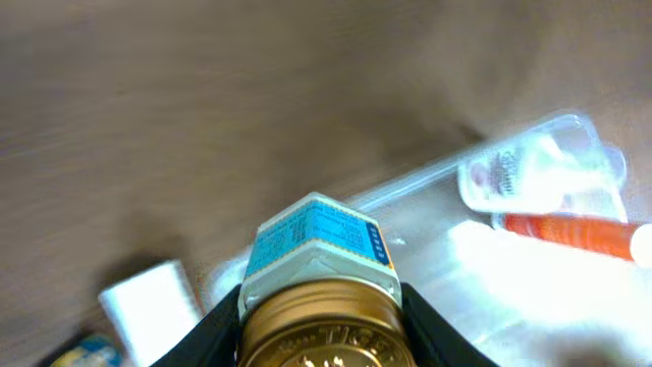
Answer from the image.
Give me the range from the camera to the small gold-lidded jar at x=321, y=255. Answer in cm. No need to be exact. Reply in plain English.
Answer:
The range from the camera to the small gold-lidded jar at x=321, y=255 is 8 centimeters.
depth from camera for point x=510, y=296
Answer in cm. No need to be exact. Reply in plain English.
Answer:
The range from the camera to point x=510, y=296 is 36 centimeters.
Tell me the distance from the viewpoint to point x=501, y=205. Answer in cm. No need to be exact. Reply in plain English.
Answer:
Point x=501, y=205 appears at a camera distance of 29 centimeters.
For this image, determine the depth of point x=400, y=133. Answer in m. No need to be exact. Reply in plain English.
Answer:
The distance from the camera to point x=400, y=133 is 0.34 meters.
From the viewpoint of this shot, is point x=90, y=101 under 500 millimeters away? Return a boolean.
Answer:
true
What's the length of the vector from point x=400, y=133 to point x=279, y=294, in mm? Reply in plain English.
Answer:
The distance separating point x=400, y=133 and point x=279, y=294 is roughly 286 millimeters.
